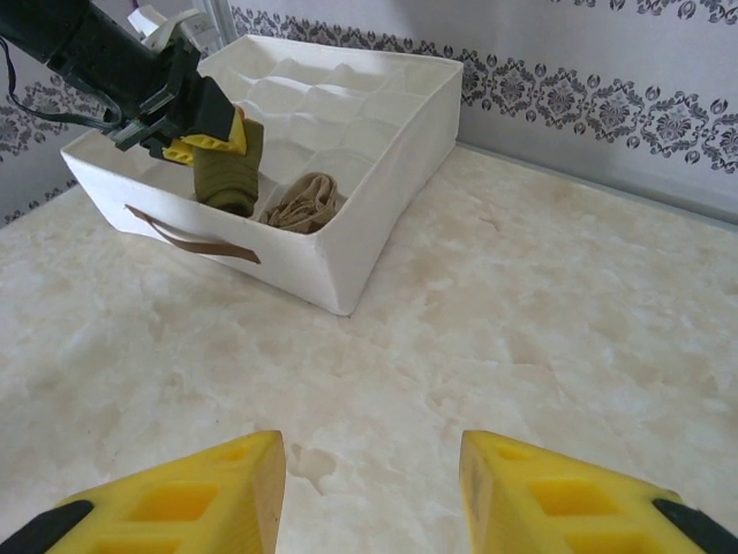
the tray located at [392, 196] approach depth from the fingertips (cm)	37
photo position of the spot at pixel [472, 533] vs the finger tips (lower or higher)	lower
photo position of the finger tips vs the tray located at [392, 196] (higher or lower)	lower
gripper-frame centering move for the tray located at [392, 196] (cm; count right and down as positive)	[2, 5]
